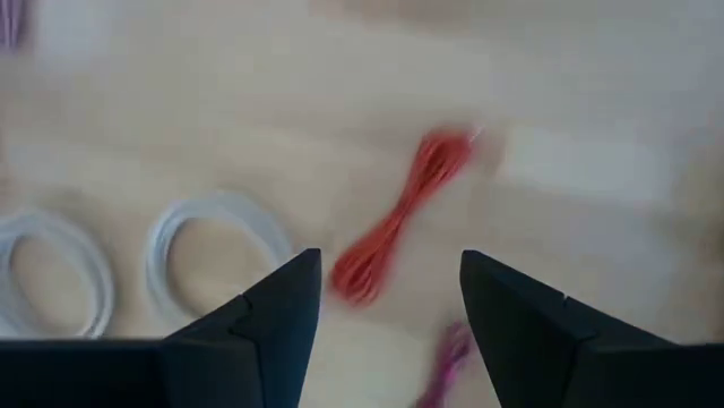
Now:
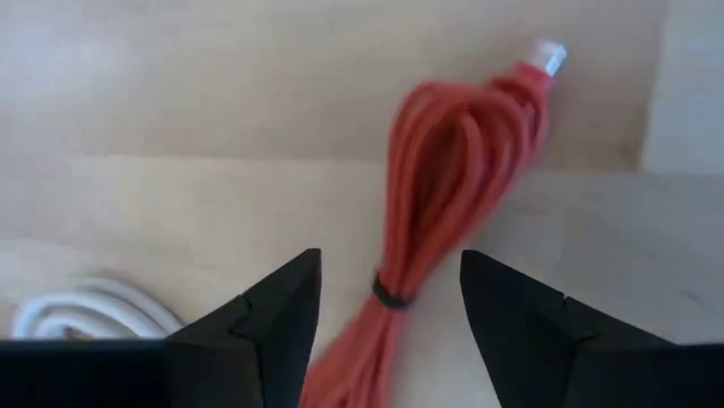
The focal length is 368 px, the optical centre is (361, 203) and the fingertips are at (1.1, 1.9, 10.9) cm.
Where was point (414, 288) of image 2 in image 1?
[415, 207]
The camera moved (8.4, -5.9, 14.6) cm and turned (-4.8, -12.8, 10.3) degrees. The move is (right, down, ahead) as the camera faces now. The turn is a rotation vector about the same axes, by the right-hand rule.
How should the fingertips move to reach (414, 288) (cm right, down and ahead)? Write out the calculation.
Same point in image 1: (415, 207)
Lens distortion: small
Corrected for the turn = (415, 207) rotated by (4.8, 12.8, -10.3) degrees = (500, 157)
Shift in y = 157 - 288 = -131 px
Pixels from centre = 157 - 203 = -46 px
Depth = (focal length × move down - pixels from centre × move ahead) / shift = (368 × (-5.9) - (-46) × 14.6) / (-131) = (-2171.2 - (-671.6)) / (-131) = -1499.6 / (-131) = 11.4 cm
Right of the camera = (x - centre x) × depth / focal length = (414 - 361) × 11.4 / 368 = 1.6 cm
Down from the camera = (y - centre y) × depth / focal length = (288 - 203) × 11.4 / 368 = 2.6 cm
From the fingertips = (right, down, depth) - fingertips = (1.6, 2.6, 11.4) - (1.1, 1.9, 10.9) = (0.5, 0.7, 0.5) cm
Between the fingers? yes
